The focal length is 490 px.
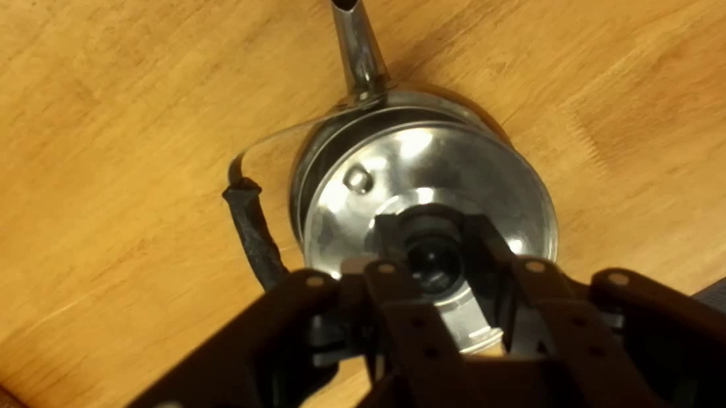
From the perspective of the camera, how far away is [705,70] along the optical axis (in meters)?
0.263

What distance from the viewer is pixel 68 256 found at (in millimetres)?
305

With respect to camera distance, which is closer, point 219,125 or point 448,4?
point 448,4

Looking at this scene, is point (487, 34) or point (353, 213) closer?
point (353, 213)

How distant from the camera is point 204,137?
0.281 m

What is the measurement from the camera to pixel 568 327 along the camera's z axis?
3.84 inches

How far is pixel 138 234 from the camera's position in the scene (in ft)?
0.981

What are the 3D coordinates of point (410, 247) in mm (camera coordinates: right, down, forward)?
(16, 15, 168)

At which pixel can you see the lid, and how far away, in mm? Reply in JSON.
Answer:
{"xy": [456, 167], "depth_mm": 177}

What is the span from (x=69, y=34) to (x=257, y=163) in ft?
0.412

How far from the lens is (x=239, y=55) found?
26.8cm

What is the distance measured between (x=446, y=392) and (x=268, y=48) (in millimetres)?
231

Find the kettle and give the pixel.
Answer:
(359, 54)

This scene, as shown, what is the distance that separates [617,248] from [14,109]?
14.31 inches

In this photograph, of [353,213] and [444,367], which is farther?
[353,213]

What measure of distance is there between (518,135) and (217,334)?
0.724ft

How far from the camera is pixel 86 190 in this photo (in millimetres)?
292

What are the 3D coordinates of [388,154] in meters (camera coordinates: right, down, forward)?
(0.009, -0.018, 0.176)

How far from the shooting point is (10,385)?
333mm
